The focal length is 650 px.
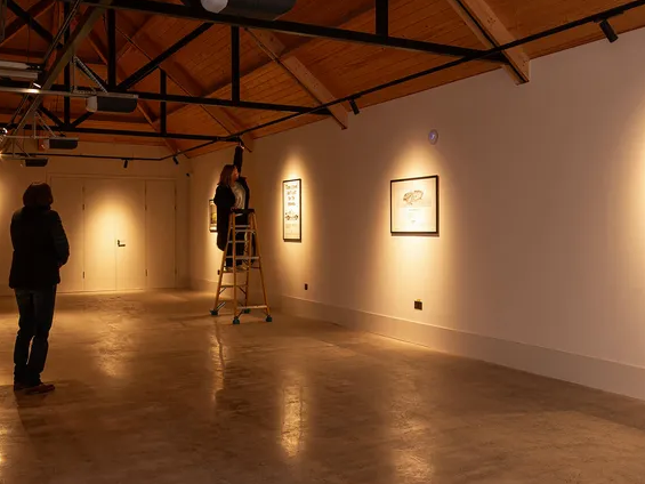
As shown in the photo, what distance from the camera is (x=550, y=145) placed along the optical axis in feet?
19.1

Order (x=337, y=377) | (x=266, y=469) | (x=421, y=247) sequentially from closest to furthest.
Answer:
(x=266, y=469) → (x=337, y=377) → (x=421, y=247)

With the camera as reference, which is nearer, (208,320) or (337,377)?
(337,377)

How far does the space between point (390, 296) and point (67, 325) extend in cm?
459

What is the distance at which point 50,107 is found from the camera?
1333 centimetres

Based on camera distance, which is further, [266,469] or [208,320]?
[208,320]

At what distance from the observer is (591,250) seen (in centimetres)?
546

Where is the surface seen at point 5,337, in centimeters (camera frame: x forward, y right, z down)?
(834, -400, 120)

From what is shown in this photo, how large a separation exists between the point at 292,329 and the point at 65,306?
16.3ft

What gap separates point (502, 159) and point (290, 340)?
3329 mm

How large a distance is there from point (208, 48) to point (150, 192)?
6044 millimetres

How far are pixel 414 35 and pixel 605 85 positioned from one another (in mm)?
2079

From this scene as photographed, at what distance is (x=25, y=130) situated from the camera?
1275 cm

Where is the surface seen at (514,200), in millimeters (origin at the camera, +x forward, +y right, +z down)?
(6232, 1855, -403)

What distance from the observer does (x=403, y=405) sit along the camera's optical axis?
4976mm

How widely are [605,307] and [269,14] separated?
3675 millimetres

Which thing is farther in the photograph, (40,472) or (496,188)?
(496,188)

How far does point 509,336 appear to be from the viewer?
6.30m

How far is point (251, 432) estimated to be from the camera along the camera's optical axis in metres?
4.39

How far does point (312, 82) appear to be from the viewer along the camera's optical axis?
8.43 meters

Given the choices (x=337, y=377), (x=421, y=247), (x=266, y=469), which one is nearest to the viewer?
(x=266, y=469)

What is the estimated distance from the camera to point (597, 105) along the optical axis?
17.6 ft

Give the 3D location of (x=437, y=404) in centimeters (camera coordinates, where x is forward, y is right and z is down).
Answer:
(499, 89, 125)
